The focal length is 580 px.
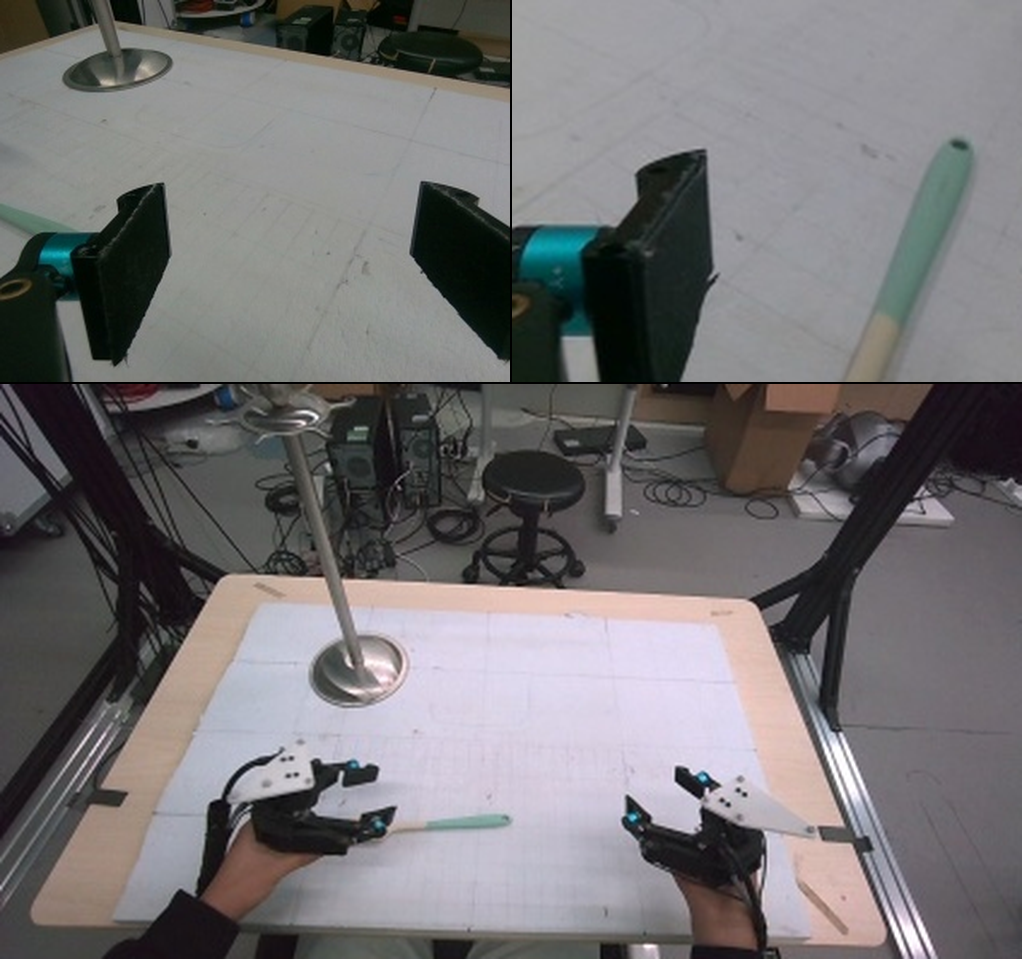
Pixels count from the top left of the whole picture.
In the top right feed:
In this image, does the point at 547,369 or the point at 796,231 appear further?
the point at 796,231

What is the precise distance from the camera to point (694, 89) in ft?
0.896

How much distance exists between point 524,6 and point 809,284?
231 mm

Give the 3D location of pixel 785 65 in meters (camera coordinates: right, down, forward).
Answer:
(0.010, -0.064, 0.292)

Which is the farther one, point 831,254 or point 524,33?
point 524,33

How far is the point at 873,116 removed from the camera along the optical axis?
0.265 m

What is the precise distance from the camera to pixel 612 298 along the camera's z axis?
75mm

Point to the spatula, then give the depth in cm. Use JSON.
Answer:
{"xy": [890, 313], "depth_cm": 18.8}

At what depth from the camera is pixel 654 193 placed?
0.296 feet

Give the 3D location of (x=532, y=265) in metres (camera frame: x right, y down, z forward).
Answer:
(-0.032, 0.010, 0.083)

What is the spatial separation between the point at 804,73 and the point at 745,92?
0.034 metres

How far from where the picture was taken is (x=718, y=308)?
187 millimetres

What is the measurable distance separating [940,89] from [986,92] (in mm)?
24

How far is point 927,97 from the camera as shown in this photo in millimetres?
280

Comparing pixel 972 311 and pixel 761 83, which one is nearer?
pixel 972 311

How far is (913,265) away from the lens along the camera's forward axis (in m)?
0.203

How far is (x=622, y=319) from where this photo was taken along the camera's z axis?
2.99 inches

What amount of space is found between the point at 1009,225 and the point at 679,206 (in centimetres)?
17.1
